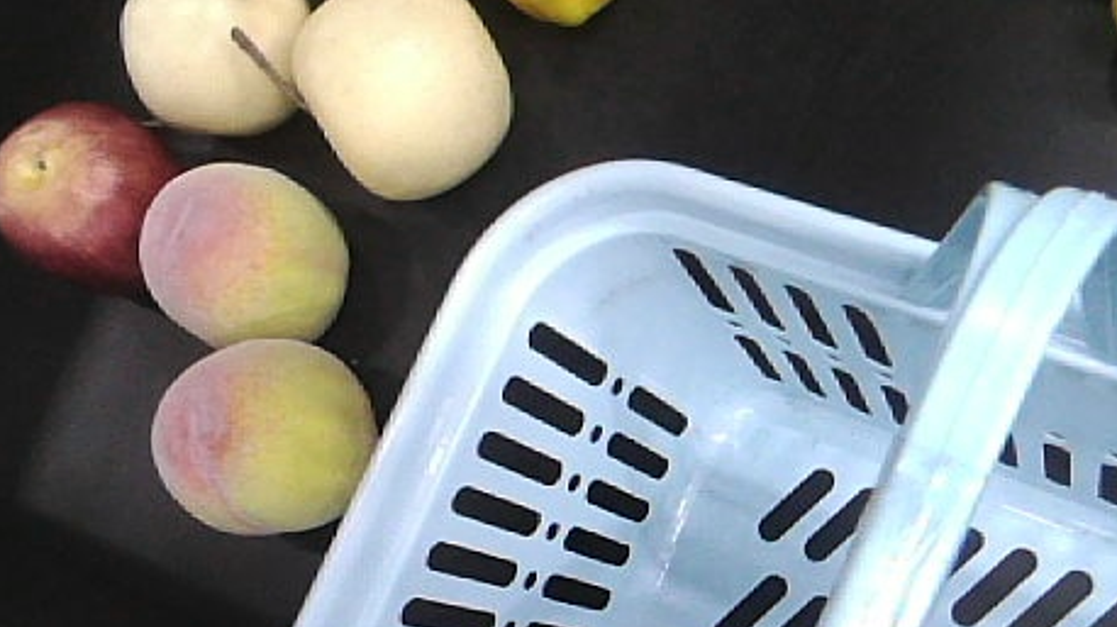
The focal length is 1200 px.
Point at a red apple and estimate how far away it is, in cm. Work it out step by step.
Pixel: (74, 174)
Edges: (50, 268), (104, 106)
Span in pixels = sqrt((104 - 50)**2 + (268 - 106)**2) = 171 px
Actual span ~ 7.1 cm
Distance = focal length * actual span / span in pixels = 1200 * 7.1 / 171 = 49.8 cm
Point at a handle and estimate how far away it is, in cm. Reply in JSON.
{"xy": [1023, 257], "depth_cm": 16.9}
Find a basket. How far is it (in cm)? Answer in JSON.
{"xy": [740, 467], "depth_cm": 43.0}
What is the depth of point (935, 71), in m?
0.445
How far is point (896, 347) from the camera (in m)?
0.310
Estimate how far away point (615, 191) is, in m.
0.304
